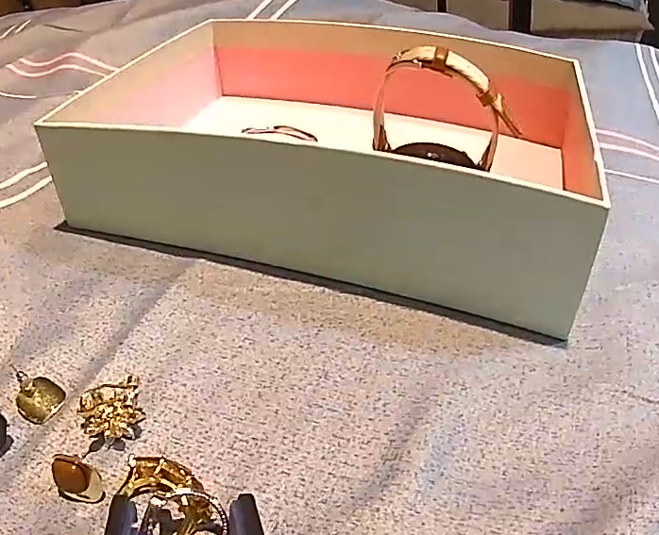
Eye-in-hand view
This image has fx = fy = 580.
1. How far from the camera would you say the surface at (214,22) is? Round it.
About 31 cm.
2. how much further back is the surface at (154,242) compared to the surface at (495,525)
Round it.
Just about 9 cm.
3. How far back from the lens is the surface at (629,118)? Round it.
32 cm from the camera.
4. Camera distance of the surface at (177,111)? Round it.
Maybe 29 cm.
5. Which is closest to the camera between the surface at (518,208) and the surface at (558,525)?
The surface at (558,525) is closer to the camera.
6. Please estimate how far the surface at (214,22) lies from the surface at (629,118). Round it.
I'd say 25 cm.
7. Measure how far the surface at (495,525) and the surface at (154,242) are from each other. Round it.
Around 15 cm.
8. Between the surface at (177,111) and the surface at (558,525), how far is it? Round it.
They're about 26 cm apart.
